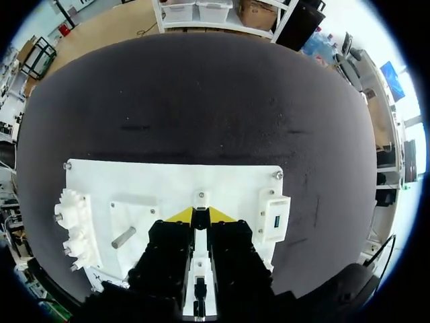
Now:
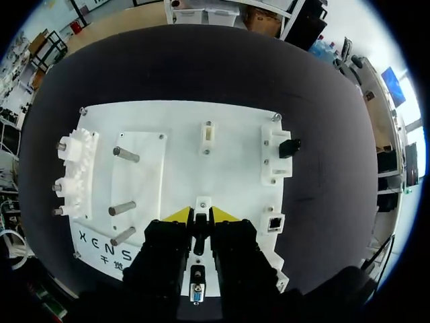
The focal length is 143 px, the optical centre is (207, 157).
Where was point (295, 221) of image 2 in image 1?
[285, 260]
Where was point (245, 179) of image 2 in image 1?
hidden
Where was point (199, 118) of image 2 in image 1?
[192, 183]
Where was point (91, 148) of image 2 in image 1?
[86, 213]
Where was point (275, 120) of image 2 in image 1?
[276, 177]
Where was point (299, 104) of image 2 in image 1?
[303, 144]
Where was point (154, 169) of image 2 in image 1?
hidden
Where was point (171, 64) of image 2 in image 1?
[153, 103]
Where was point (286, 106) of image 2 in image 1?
[289, 151]
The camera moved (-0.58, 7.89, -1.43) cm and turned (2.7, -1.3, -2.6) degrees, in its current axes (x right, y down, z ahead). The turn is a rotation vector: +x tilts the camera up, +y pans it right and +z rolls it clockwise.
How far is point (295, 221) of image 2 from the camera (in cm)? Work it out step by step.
In image 1: (285, 260)
Lens distortion: too large to triangulate
Estimated depth: about 15.1 cm
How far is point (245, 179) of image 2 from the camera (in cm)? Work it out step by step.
In image 1: hidden, so can't triangulate
Estimated depth: about 14.9 cm
